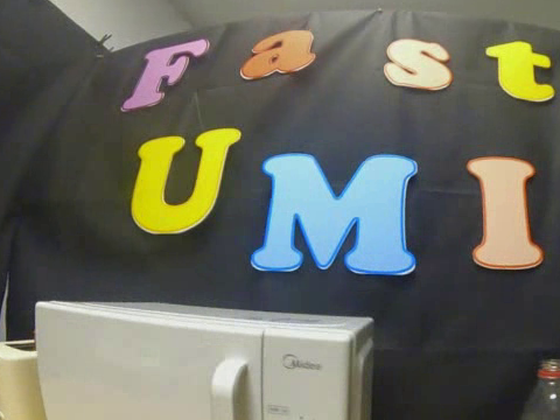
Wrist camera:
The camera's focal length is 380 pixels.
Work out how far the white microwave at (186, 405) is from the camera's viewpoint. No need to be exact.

~29 cm

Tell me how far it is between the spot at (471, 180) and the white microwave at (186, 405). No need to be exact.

~71 cm

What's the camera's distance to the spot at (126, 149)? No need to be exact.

~101 cm

